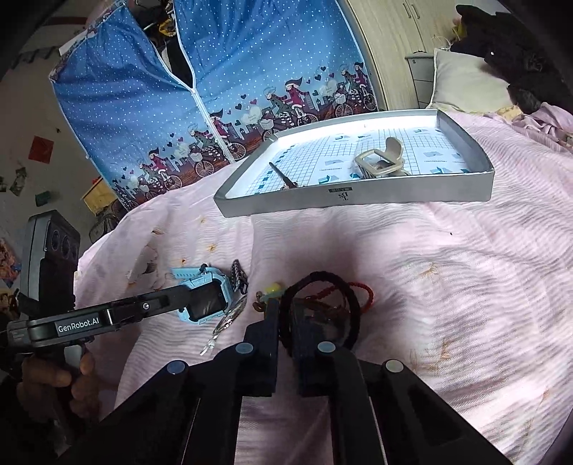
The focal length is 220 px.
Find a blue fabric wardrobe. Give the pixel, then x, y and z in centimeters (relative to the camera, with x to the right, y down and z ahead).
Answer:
[215, 82], at (-28.6, -70.5, 70.0)

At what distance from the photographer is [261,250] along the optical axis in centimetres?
22.4

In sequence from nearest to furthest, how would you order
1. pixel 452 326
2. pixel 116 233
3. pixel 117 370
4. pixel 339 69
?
pixel 452 326, pixel 117 370, pixel 116 233, pixel 339 69

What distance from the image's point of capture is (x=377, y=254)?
0.159 meters

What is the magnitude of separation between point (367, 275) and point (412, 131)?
304 mm

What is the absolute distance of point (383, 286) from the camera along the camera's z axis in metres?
0.140

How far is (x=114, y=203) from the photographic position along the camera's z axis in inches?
43.05

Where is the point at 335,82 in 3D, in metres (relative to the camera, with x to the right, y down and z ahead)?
(0.228, -0.733, 0.740)

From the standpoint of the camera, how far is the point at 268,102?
2.561ft

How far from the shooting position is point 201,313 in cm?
15.7

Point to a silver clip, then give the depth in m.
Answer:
(224,327), 0.171 m

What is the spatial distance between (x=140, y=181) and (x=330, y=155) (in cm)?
106.9

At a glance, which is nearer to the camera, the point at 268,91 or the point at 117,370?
the point at 117,370

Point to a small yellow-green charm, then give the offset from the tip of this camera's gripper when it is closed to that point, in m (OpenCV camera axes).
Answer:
[270,292], offset (-0.010, -0.004, 0.039)

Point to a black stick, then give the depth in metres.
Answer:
[281, 174], 0.320 metres

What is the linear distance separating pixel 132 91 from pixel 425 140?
3.860 feet

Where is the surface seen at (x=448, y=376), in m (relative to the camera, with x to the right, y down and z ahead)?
(0.092, 0.070, 0.081)

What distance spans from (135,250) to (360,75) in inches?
43.80

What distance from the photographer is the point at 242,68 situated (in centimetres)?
67.0

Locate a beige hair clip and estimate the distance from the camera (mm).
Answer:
(381, 161), 211 mm

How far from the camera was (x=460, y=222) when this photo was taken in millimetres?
149

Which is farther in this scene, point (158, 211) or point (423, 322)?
point (158, 211)

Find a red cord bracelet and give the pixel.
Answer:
(365, 292)
